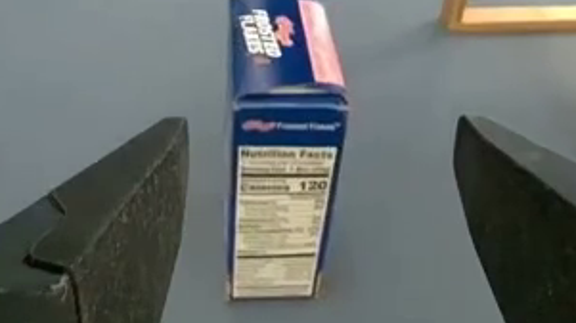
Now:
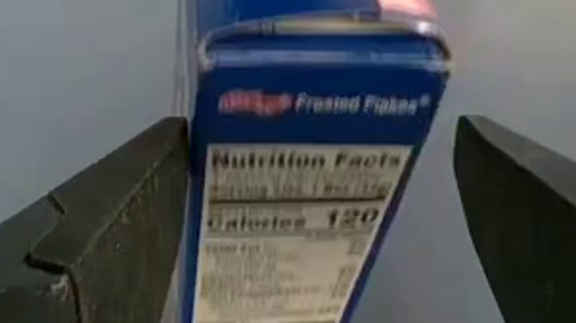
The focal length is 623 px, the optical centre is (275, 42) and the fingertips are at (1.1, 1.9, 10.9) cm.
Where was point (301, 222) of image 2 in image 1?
[287, 187]
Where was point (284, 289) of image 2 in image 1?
[283, 229]
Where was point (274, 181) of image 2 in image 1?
[271, 165]
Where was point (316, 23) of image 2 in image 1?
[285, 89]
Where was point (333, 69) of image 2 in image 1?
[294, 110]
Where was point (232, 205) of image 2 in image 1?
[252, 177]
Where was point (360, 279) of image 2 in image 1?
[325, 226]
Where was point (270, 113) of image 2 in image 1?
[266, 130]
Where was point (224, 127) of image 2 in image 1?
[245, 137]
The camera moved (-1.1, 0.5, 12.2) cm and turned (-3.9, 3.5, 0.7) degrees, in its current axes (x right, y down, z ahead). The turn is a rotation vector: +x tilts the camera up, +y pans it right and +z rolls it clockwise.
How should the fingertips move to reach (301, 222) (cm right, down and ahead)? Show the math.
In image 1: (287, 187)
Lens distortion: small
Without the rotation = (287, 187) rotated by (3.9, -3.5, -0.7) degrees = (250, 143)
Disparity in y = 143 − 222 = -79 px
Pixels from centre = 143 − 42 = 101 px
Depth = (focal length × move down − pixels from centre × move ahead) ÷ disparity = (623 × 0.5 − 101 × 12.2) ÷ (-79) = (311.5 − 1232.2) ÷ (-79) = -920.7 ÷ (-79) = 11.7 cm
Right of the camera = (x − centre x) × depth ÷ focal length = (301 − 275) × 11.7 ÷ 623 = 0.5 cm
Down from the camera = (y − centre y) × depth ÷ focal length = (222 − 42) × 11.7 ÷ 623 = 3.4 cm
From the fingertips = (right, down, depth) − fingertips = (0.5, 3.4, 11.7) − (1.1, 1.9, 10.9) = (-0.6, 1.5, 0.8) cm
Is that point where the fingertips would close? maybe
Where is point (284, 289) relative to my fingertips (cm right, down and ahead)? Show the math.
In image 1: (283, 229)
Lens distortion: small
Without the rotation = (283, 229) rotated by (3.9, -3.5, -0.7) degrees = (247, 184)
Disparity in y = 184 − 289 = -105 px
Pixels from centre = 184 − 42 = 142 px
Depth = (focal length × move down − pixels from centre × move ahead) ÷ disparity = (623 × 0.5 − 142 × 12.2) ÷ (-105) = (311.5 − 1732.4) ÷ (-105) = -1420.9 ÷ (-105) = 13.5 cm
Right of the camera = (x − centre x) × depth ÷ focal length = (284 − 275) × 13.5 ÷ 623 = 0.2 cm
Down from the camera = (y − centre y) × depth ÷ focal length = (289 − 42) × 13.5 ÷ 623 = 5.4 cm
From the fingertips = (right, down, depth) − fingertips = (0.2, 5.4, 13.5) − (1.1, 1.9, 10.9) = (-0.9, 3.5, 2.6) cm
Is that point where the fingertips would close? no
